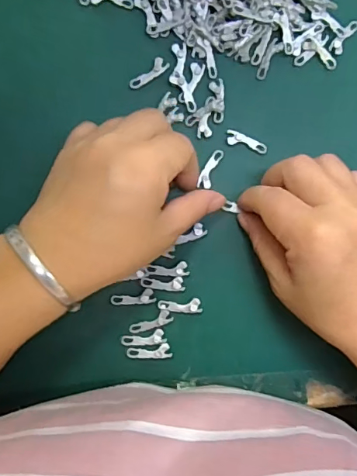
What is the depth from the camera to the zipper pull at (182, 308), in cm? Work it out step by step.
Opposite edges: (158, 308), (200, 305)
Actual size parallel to the image plane ≈ 2.8 cm
Size in pixels = sqrt((200 - 158)^2 + (308 - 305)^2) = 42 px
Focal length ≈ 460 px
Depth = focal length * actual size / size in pixels = 460 * 2.8 / 42 = 30.7 cm
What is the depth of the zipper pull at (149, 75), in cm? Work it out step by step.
Opposite edges: (130, 88), (163, 59)
Actual size parallel to the image plane ≈ 2.9 cm
Size in pixels = sqrt((163 - 130)^2 + (88 - 59)^2) = 44 px
Depth = focal length * actual size / size in pixels = 460 * 2.9 / 44 = 30.3 cm
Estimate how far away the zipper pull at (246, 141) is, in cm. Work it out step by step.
Opposite edges: (226, 136), (267, 147)
Actual size parallel to the image plane ≈ 2.8 cm
Size in pixels = sqrt((267 - 226)^2 + (147 - 136)^2) = 42 px
Depth = focal length * actual size / size in pixels = 460 * 2.8 / 42 = 30.7 cm
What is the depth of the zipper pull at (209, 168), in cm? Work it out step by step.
Opposite edges: (217, 150), (202, 188)
Actual size parallel to the image plane ≈ 2.8 cm
Size in pixels = sqrt((217 - 202)^2 + (188 - 150)^2) = 41 px
Depth = focal length * actual size / size in pixels = 460 * 2.8 / 41 = 31.4 cm
